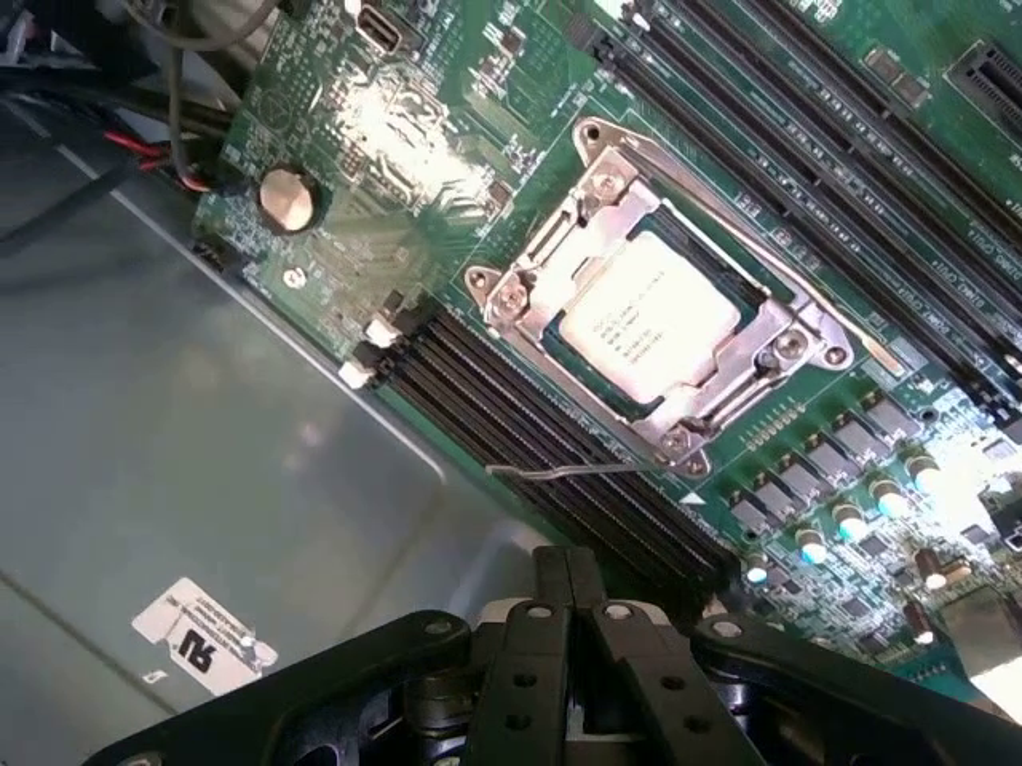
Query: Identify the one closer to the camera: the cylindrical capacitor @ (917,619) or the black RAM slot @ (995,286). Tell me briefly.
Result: The black RAM slot.
